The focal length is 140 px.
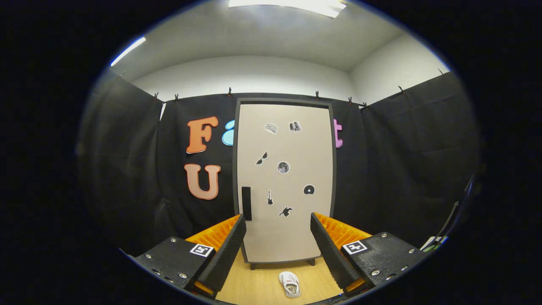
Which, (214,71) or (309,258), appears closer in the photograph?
(309,258)

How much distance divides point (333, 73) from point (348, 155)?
148.2 centimetres

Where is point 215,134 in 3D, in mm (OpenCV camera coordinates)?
(-448, -199, 957)

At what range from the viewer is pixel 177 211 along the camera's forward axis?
2.768ft

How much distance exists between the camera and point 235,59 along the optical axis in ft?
4.364

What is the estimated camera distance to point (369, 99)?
1.357 m

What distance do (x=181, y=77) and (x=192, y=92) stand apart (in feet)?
1.350

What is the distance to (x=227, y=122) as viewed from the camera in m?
0.970

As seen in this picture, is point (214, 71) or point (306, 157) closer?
point (306, 157)

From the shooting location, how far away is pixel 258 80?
134.3cm

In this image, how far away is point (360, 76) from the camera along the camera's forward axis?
1.396m

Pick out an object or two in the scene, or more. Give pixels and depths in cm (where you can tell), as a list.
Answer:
- white shoe [290,284]
- dark vertical handle [246,203]: 44.6 cm
- light wooden floor [262,288]
- tall shoe cabinet [284,178]: 47.6 cm

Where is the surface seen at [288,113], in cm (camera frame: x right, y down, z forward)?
(4.9, -19.1, 49.0)

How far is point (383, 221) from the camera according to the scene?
784mm

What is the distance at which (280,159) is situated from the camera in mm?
479

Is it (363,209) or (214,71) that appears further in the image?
(214,71)

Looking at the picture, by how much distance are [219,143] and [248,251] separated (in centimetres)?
82.1

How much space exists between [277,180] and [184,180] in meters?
0.836
